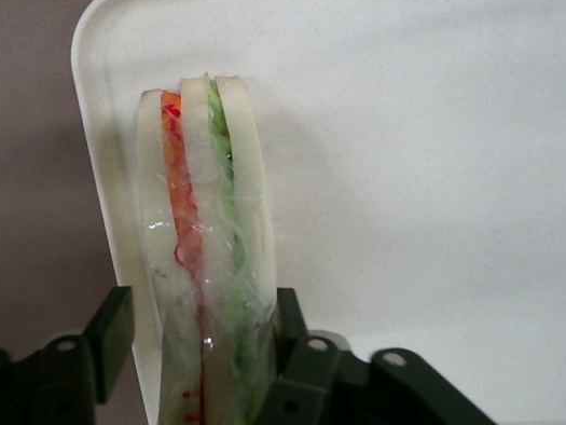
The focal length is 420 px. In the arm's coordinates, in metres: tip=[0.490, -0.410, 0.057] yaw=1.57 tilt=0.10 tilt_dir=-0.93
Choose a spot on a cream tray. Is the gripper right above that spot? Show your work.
Cream tray: pixel (406, 123)
Where the gripper would land: (205, 305)
Offset right in the picture ≈ 0.088 m
Offset up in the picture ≈ 0.065 m
Picture right, in the arm's axes = (cos(yaw), sin(yaw)) = (cos(1.57), sin(1.57)) = (0.001, 1.000)
Picture up, in the arm's axes = (-sin(yaw), cos(yaw)) = (-1.000, 0.001)
Move = offset right · picture right + offset up · picture up = 0.088 · (0.001, 1.000) + 0.065 · (-1.000, 0.001) = (-0.065, 0.088) m
New position = tip + move = (0.490, -0.410) + (-0.065, 0.088) = (0.425, -0.322) m
Distance to move = √((-0.065)² + 0.088²) = 0.109 m
Lined up (within 0.02 m)? 0.109 ≥ 0.02, so no
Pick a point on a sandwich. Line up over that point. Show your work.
Sandwich: pixel (207, 231)
Where the gripper would land: (205, 305)
Offset right in the picture ≈ 0.004 m
Offset up in the picture ≈ 0.037 m
Picture right, in the arm's axes = (cos(yaw), sin(yaw)) = (cos(1.57), sin(1.57)) = (0.001, 1.000)
Picture up, in the arm's axes = (-sin(yaw), cos(yaw)) = (-1.000, 0.001)
Move = offset right · picture right + offset up · picture up = 0.004 · (0.001, 1.000) + 0.037 · (-1.000, 0.001) = (-0.037, 0.004) m
New position = tip + move = (0.490, -0.410) + (-0.037, 0.004) = (0.453, -0.406) m
Distance to move = √((-0.037)² + 0.004²) = 0.037 m
Lined up before the move (within 0.02 m)? 0.037 ≥ 0.02, so no
